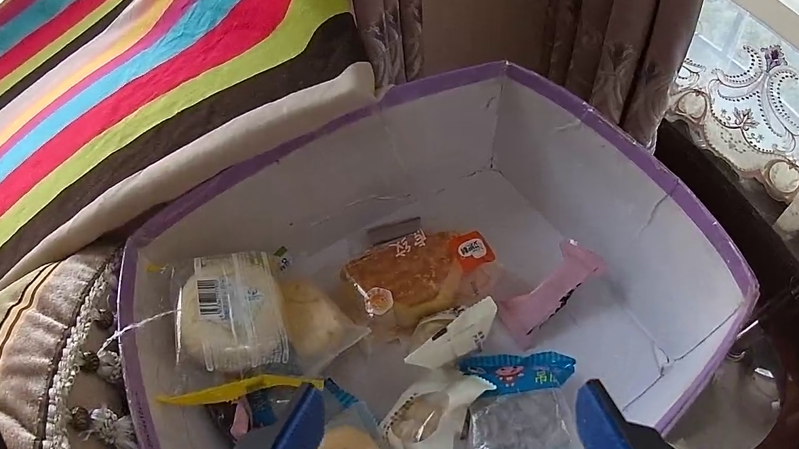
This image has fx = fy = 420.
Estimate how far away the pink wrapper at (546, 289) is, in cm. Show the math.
Actual size ≈ 8.3 cm
Opposite edges: (507, 328), (588, 249)
Size in the image = √((588 - 507)² + (328 - 249)²) = 113 px
Depth = focal length × actual size / size in the image = 420 × 8.3 / 113 = 30.8 cm
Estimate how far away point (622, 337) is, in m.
0.29
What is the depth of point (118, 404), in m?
0.16
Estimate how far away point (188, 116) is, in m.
0.22
